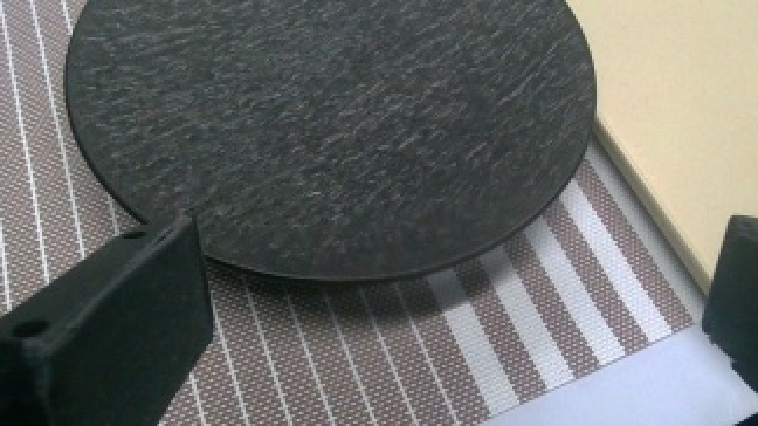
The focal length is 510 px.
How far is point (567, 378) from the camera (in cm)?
17.7
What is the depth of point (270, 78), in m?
0.205
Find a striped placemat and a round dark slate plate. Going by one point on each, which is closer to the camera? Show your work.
Striped placemat: at (317, 399), depth ≈ 16.3 cm
Round dark slate plate: at (331, 129), depth ≈ 19.7 cm
Depths: 16.3 < 19.7
Closer to the camera: striped placemat
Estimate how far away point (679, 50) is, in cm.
24.9
